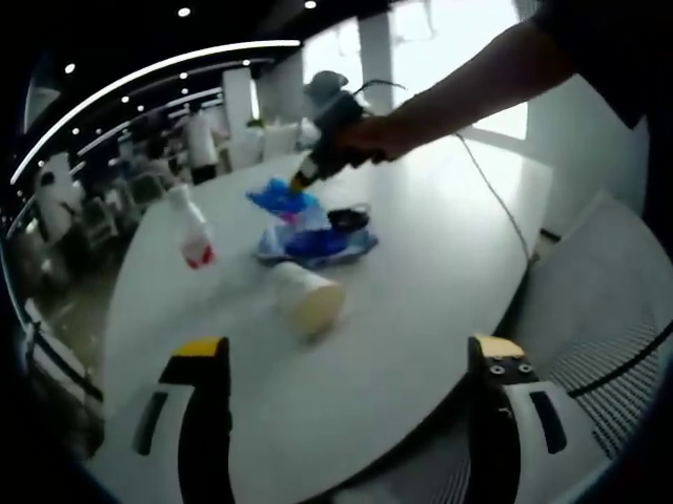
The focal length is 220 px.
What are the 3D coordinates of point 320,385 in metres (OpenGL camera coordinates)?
(-0.026, -0.142, -0.195)

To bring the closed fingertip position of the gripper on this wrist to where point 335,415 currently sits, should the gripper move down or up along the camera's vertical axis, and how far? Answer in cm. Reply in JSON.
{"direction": "down", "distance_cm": 11.0}

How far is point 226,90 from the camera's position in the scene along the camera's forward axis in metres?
3.72

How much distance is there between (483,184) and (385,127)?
615mm

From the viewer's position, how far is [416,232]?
0.42m

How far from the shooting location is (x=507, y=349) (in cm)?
8.0

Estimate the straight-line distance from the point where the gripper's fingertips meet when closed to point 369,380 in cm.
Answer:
11.7

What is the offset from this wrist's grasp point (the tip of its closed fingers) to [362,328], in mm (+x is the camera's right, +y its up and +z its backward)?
(22, -47, -130)

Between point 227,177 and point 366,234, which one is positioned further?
point 227,177

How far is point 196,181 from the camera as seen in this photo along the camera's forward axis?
212.1 centimetres

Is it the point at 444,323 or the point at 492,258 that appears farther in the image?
the point at 492,258

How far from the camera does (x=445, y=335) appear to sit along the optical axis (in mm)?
232

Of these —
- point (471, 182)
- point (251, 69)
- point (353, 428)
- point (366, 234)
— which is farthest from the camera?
point (251, 69)

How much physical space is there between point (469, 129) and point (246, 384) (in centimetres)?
262.6

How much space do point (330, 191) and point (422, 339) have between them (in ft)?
1.63

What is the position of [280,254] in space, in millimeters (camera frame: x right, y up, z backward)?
(-106, -13, -351)

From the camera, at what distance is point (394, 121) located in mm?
226

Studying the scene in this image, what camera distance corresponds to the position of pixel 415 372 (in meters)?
0.20

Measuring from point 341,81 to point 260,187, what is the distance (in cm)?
57.7

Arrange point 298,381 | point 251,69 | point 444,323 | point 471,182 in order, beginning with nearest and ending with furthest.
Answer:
point 298,381, point 444,323, point 471,182, point 251,69

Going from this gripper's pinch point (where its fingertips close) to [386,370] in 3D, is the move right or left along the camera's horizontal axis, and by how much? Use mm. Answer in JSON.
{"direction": "right", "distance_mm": 45}

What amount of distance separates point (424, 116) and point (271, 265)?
1.043 feet

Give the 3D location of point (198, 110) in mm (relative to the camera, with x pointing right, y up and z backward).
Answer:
(-1693, 1560, -1789)

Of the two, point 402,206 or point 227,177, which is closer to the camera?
point 402,206

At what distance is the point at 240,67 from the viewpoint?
11.823 feet

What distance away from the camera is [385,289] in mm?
306

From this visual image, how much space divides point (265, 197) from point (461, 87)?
32.7 centimetres
